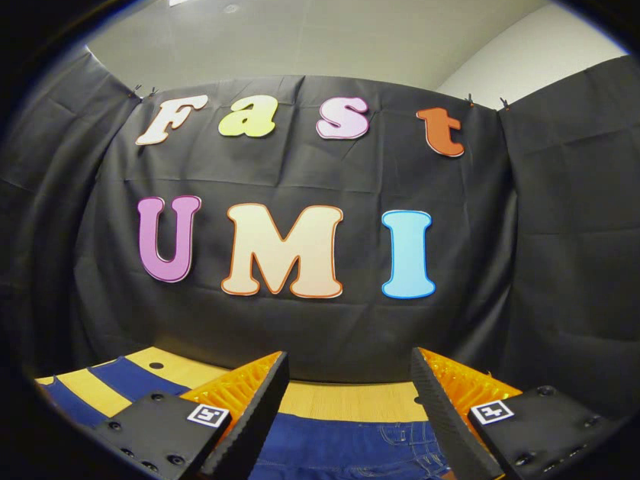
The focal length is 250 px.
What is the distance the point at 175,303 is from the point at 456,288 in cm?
90.6

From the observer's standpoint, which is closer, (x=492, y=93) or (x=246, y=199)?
(x=246, y=199)

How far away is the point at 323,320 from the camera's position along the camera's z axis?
0.661 m

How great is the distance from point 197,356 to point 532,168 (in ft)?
4.999

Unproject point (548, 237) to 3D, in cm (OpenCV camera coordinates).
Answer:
(81.8, -1.6, 59.2)

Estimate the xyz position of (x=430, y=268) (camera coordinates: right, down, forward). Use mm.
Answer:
(341, 100, 694)

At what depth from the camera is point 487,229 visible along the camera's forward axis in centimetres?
71.9

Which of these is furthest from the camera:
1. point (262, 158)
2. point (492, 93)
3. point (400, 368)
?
point (492, 93)

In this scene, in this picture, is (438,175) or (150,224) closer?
(150,224)

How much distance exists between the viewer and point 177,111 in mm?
711

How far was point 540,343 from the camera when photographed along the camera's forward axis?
509mm

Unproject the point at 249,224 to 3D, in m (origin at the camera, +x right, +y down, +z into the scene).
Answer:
(-0.213, -0.052, 0.706)

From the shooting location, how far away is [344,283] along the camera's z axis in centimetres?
68.4

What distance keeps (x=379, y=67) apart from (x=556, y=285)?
2.460 m

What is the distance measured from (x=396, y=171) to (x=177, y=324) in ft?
3.061

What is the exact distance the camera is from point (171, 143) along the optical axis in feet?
2.267

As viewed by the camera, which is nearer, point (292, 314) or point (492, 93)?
point (292, 314)

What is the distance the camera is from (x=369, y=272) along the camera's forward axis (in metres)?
0.691

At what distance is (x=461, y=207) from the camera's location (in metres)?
0.737

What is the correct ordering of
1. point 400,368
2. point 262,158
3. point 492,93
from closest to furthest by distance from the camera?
1. point 400,368
2. point 262,158
3. point 492,93

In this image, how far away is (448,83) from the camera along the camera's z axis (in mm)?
1692

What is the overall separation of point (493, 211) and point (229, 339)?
1048 mm

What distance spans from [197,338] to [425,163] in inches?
40.34
